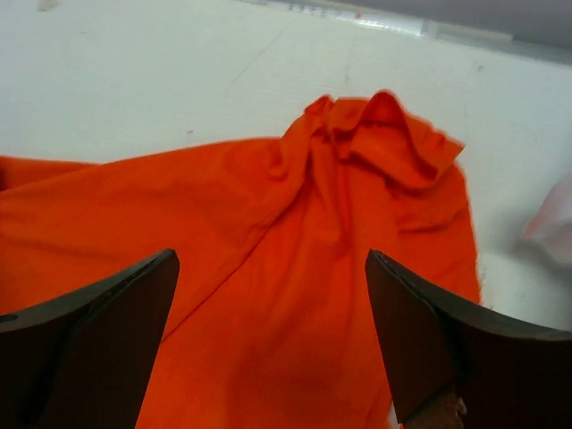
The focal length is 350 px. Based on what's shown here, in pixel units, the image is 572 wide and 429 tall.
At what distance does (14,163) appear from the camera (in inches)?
14.92

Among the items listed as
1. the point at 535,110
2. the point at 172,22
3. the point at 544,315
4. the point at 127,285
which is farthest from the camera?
the point at 172,22

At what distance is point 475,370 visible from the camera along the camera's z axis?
66 millimetres

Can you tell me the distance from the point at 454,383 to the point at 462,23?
0.417 metres

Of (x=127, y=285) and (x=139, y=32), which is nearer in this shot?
(x=127, y=285)

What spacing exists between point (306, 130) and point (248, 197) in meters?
0.084

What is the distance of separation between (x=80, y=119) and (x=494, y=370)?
44.1 centimetres

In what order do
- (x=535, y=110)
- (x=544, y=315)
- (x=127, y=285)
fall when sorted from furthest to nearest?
(x=535, y=110) > (x=544, y=315) > (x=127, y=285)

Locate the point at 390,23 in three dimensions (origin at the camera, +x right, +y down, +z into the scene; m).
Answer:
(0.113, -0.213, 0.376)

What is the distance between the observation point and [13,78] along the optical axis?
1.330 feet

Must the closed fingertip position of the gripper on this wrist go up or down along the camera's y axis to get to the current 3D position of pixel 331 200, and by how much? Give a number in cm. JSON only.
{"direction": "up", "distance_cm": 3.4}

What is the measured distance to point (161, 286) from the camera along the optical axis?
0.425 ft

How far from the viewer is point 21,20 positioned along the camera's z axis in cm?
42.1

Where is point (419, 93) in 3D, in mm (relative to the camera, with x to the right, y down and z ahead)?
(134, -127, 349)

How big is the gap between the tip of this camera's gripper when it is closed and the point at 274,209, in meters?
0.184

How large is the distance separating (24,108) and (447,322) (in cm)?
48.5

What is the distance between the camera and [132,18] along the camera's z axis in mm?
405

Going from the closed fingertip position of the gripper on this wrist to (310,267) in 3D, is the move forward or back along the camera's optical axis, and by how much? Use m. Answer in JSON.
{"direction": "forward", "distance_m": 0.171}

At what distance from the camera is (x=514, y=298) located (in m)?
0.302

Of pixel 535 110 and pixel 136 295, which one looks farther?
pixel 535 110

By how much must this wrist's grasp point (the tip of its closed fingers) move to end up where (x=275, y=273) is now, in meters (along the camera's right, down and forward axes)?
(-0.004, 0.034, 0.178)

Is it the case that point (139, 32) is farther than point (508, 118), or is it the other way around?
point (139, 32)

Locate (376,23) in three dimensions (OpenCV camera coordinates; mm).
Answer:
(98, -212, 376)

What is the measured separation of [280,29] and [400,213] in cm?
23.9

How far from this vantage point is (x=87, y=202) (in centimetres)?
36.0

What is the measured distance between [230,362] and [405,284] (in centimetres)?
25.1

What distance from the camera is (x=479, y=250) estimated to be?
0.313 meters
